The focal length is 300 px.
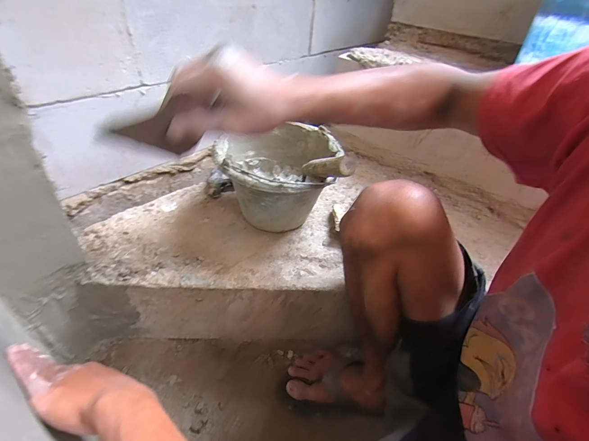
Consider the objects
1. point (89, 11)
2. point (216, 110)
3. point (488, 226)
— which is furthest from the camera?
point (488, 226)

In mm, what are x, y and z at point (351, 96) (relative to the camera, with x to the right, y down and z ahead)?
(69, -150, 358)

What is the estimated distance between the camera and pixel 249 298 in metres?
0.56

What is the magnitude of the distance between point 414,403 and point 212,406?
0.39 metres

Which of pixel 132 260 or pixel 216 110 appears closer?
pixel 216 110

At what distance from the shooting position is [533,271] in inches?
10.71

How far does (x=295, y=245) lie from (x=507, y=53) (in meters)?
0.75

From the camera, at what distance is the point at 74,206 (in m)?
0.65

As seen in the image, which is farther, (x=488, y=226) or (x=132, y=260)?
(x=488, y=226)

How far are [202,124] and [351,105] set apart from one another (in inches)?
7.21

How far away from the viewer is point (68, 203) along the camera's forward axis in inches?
25.28

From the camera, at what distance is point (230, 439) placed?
0.55m

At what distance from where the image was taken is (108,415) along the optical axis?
286 mm

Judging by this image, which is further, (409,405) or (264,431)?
(264,431)

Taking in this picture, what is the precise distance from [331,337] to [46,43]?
772mm

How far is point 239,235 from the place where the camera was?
62.6 cm

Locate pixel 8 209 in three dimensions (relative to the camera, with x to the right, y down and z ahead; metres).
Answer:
(-0.371, -0.014, 0.382)

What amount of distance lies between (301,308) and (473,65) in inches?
32.30

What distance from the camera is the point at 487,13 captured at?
2.448 ft

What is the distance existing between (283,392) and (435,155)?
665 millimetres

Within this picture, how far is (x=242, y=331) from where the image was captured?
0.65 m

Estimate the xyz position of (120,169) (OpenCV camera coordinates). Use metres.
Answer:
(-0.414, -0.120, 0.700)

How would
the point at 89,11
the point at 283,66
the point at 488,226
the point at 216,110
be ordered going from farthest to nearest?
the point at 283,66 → the point at 488,226 → the point at 89,11 → the point at 216,110
